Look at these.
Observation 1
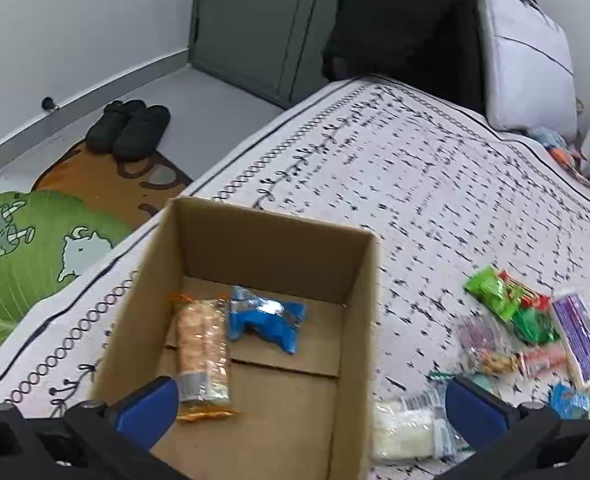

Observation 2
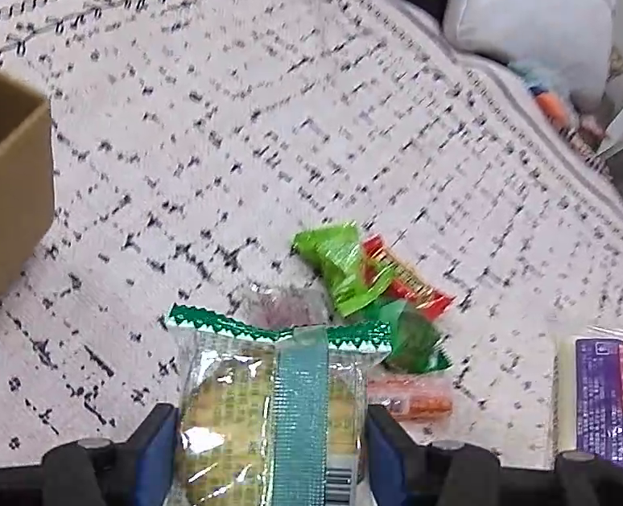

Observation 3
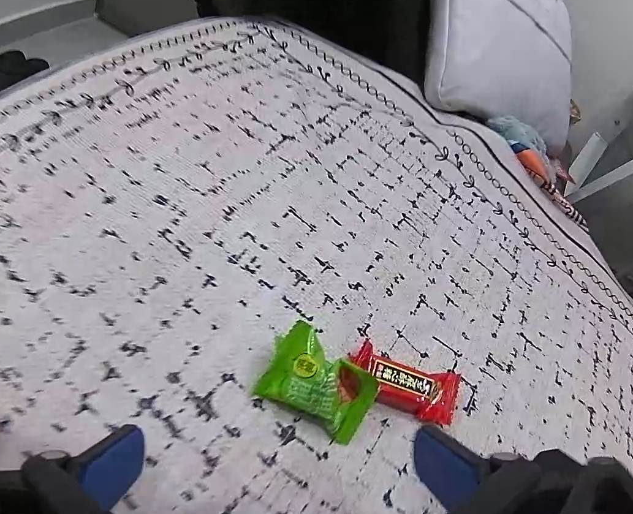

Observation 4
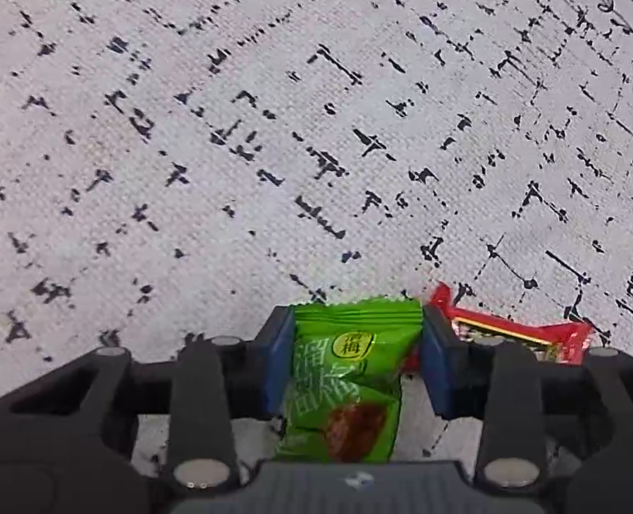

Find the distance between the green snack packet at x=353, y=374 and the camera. 5.6 in
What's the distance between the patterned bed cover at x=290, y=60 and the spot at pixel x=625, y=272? 6.8 in
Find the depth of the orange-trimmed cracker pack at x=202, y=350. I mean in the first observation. 11.2 in
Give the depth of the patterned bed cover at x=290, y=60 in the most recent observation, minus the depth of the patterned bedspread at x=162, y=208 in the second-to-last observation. -2.5 in
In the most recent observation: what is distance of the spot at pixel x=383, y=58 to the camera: 8.4 in
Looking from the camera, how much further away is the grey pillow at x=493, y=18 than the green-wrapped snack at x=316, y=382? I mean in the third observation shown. 9.4 in
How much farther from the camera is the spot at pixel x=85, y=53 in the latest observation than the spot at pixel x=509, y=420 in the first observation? 4.0 in
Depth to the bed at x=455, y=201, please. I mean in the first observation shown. 19.0 in
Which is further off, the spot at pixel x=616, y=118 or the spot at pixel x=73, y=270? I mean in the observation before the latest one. the spot at pixel x=616, y=118
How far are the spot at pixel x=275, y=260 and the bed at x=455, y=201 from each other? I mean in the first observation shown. 10.9 in
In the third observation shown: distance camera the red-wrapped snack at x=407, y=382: 9.7 in
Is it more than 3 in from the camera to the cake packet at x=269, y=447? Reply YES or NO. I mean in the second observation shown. YES
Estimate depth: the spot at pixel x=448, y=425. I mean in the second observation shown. 12.9 in
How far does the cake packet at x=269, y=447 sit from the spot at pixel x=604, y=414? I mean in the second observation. 5.8 in
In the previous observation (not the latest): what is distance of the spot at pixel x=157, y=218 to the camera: 10.3 in
